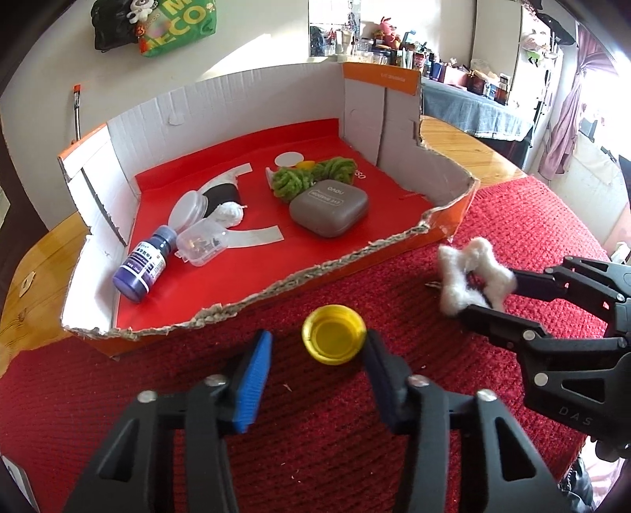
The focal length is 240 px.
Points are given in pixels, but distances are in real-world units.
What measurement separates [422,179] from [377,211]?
0.055m

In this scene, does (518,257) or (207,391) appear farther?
(518,257)

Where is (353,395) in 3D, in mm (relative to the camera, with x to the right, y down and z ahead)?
(19, 61, 109)

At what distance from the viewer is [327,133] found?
0.270 metres

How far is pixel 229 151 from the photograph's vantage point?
242 mm

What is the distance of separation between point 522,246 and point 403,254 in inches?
5.48

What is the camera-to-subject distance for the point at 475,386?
0.344ft

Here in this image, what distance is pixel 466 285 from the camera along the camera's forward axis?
13.2cm

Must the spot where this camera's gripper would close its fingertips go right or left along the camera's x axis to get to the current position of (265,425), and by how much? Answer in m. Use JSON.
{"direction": "left", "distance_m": 0.025}

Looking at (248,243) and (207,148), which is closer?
(248,243)

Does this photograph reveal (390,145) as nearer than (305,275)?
No

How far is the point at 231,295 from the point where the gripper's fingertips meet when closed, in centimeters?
5.6

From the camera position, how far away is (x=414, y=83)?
135 millimetres

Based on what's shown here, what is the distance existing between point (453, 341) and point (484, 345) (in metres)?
0.024

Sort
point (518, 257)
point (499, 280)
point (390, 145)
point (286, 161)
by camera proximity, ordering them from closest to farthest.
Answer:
1. point (499, 280)
2. point (518, 257)
3. point (390, 145)
4. point (286, 161)

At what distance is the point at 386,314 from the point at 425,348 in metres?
0.031

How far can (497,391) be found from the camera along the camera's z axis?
101 millimetres

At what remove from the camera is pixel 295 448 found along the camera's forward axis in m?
0.093

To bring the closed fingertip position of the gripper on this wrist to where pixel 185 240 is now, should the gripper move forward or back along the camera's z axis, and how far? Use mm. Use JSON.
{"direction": "forward", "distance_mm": 20}

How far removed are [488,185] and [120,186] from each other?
438mm

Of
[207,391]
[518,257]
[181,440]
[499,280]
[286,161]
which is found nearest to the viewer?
[207,391]

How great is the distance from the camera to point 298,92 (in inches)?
8.67

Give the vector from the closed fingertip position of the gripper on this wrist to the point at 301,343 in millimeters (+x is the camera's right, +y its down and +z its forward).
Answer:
(-8, 3, -4)

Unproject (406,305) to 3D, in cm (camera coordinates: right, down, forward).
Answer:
(5.4, 2.0, 13.9)

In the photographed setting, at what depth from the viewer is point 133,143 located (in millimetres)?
178

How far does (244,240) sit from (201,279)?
0.142ft

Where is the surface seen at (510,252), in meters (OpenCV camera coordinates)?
(0.174, -0.019, 0.165)
